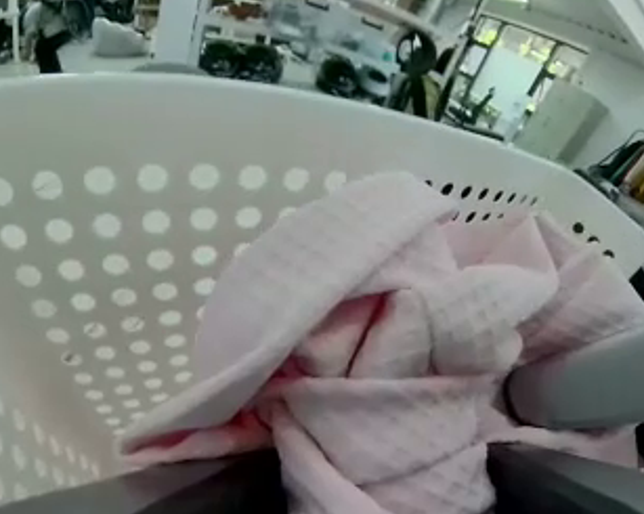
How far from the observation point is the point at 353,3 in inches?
73.16

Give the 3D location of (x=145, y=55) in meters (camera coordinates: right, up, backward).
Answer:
(-2.645, 2.907, -4.143)

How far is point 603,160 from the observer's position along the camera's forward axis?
10.215 feet

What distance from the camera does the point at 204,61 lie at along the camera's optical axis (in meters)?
1.967

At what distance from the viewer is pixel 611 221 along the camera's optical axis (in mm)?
161

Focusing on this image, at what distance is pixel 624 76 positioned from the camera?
2.865m

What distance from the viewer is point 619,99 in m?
2.973

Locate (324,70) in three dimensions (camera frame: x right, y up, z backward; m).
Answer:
(-0.027, 1.444, -2.324)

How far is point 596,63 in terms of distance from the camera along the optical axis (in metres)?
3.179

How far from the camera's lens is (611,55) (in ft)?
9.731

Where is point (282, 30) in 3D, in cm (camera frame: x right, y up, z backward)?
(-31.5, 149.7, -193.0)

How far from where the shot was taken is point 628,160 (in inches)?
107.33

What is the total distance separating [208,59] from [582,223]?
240.7 centimetres

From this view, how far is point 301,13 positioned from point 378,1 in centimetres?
53.7
